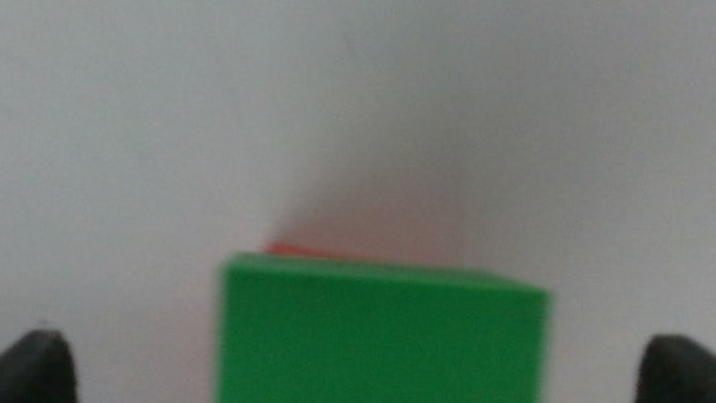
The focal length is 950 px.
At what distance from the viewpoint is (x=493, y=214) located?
0.249m

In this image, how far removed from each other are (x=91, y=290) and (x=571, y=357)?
0.406ft

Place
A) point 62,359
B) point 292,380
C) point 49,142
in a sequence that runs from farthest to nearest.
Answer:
point 49,142, point 292,380, point 62,359

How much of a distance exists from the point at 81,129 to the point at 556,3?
126 mm

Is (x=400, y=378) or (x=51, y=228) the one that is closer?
(x=400, y=378)

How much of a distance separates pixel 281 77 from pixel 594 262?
9.3 cm

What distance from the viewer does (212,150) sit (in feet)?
0.796

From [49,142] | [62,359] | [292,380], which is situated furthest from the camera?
[49,142]

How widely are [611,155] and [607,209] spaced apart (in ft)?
0.046

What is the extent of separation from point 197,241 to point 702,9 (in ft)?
0.469

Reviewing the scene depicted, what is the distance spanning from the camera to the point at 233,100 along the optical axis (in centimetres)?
24.2

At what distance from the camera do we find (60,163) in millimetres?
239

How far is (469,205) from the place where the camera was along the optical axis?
248 mm

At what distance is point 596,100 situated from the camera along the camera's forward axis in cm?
25.0

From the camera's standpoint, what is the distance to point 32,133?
0.782ft

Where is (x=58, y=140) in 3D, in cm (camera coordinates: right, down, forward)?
(-7.6, -1.6, 23.9)

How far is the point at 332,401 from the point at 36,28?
135 mm

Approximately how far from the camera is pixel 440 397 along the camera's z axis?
162mm

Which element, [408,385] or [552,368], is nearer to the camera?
[408,385]

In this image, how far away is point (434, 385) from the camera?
0.162 meters

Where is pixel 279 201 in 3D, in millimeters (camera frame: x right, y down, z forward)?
(-20, 0, 244)

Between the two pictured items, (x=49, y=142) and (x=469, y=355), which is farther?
(x=49, y=142)

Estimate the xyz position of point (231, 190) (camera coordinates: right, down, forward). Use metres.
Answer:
(-0.032, -0.003, 0.243)
